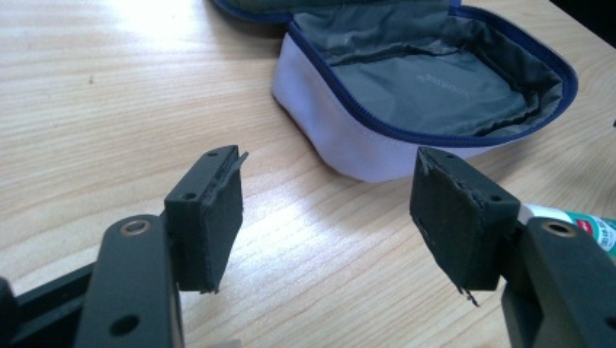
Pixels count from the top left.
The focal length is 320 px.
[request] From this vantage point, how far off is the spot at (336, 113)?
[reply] From where the picture was taken, the spot at (336, 113) is about 15.1 cm away.
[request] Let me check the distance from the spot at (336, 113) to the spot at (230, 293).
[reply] A string stretched from the spot at (336, 113) to the spot at (230, 293) would measure 9.3 cm.
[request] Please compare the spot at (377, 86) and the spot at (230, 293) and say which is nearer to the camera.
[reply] In the depth comparison of the spot at (377, 86) and the spot at (230, 293), the closer one is the spot at (230, 293).
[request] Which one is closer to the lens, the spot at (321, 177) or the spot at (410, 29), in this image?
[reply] Checking the spot at (321, 177) against the spot at (410, 29), the one with less depth is the spot at (321, 177).
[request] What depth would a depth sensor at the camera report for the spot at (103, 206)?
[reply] The spot at (103, 206) appears at a camera distance of 13.3 cm.
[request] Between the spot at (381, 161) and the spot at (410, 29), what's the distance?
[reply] The spot at (381, 161) and the spot at (410, 29) are 16.4 cm apart.
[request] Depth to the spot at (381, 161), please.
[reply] From the lens, the spot at (381, 161) is about 15.4 cm away.
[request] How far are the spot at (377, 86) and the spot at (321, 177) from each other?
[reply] Measured point to point, the spot at (377, 86) and the spot at (321, 177) are 8.7 cm apart.
